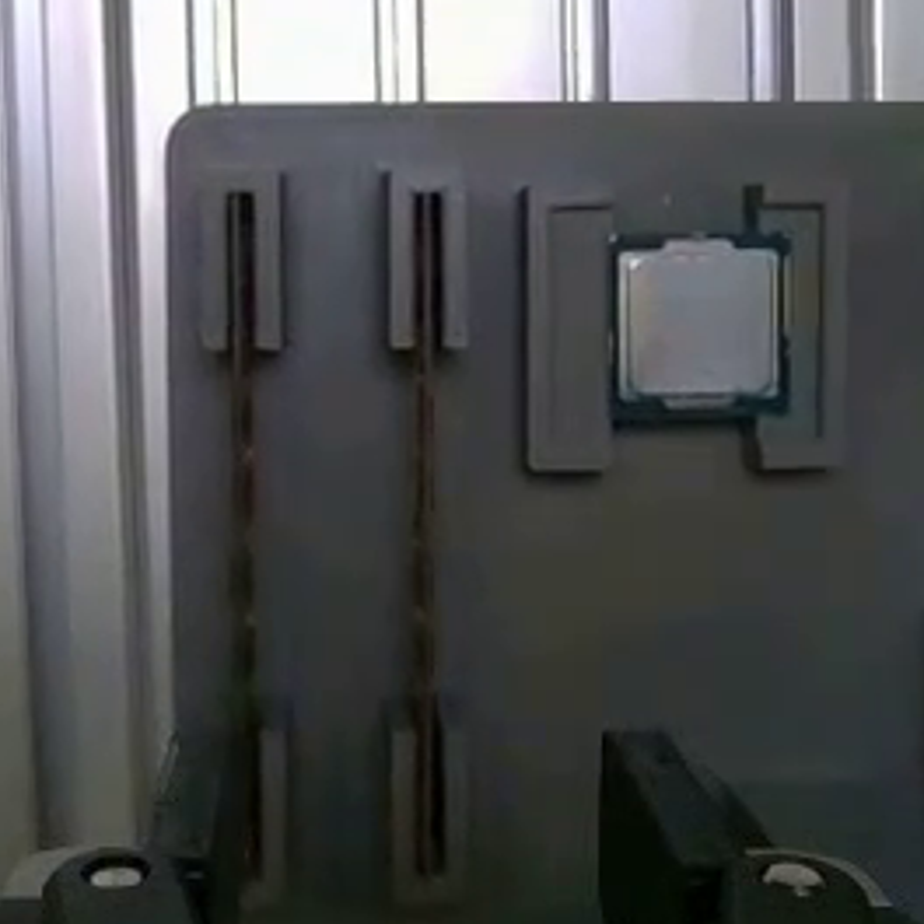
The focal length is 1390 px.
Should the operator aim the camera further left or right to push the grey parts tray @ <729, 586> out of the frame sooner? left
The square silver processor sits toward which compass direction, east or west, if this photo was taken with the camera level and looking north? east
